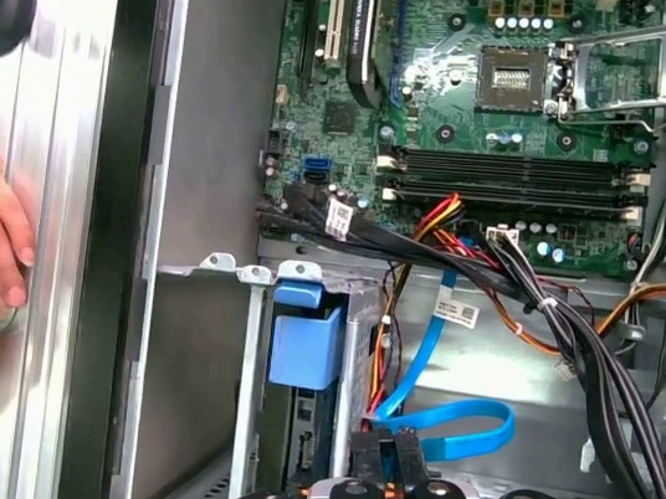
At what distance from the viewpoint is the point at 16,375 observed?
40.9cm

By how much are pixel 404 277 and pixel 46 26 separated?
14.60 inches

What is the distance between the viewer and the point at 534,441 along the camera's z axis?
31.2cm

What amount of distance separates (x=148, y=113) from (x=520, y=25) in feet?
0.783

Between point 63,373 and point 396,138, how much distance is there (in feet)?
1.042

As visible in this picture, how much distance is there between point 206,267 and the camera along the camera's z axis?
7.78 inches

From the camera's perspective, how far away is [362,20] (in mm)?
260

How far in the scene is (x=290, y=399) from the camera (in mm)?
193

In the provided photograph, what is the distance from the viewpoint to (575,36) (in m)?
0.299

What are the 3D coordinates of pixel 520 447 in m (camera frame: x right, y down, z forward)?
(0.122, 0.129, 0.314)

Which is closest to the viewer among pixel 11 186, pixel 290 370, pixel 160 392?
pixel 290 370

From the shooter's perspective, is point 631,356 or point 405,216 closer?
point 631,356

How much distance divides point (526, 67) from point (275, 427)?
260mm

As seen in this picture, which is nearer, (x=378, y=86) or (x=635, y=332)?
(x=635, y=332)

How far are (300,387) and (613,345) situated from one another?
0.616 feet

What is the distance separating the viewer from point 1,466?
40.8 cm

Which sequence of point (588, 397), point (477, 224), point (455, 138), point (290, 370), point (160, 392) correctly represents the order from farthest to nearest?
point (455, 138) → point (477, 224) → point (160, 392) → point (588, 397) → point (290, 370)

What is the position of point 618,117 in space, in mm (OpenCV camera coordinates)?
(172, -80, 288)

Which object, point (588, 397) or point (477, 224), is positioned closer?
point (588, 397)

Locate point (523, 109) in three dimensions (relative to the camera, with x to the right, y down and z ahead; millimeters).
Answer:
(120, -88, 304)

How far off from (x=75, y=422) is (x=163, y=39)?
0.151 meters

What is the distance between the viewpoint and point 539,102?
0.990 ft

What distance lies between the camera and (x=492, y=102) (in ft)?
1.015
